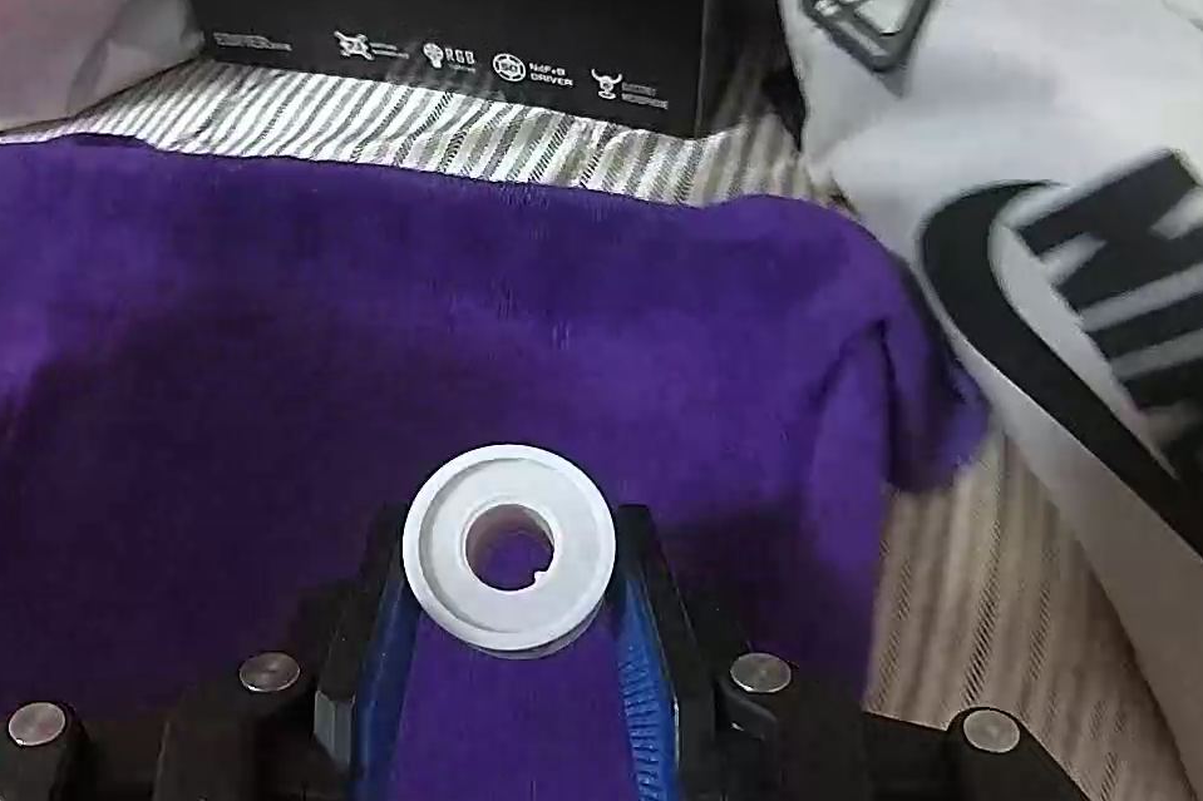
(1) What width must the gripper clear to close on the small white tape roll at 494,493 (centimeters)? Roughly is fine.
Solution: roughly 3 centimeters
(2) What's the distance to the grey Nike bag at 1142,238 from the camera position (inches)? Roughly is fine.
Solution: roughly 4 inches
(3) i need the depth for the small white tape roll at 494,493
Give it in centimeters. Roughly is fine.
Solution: roughly 10 centimeters
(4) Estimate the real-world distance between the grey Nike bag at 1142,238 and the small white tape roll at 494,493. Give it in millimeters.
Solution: roughly 124 millimeters
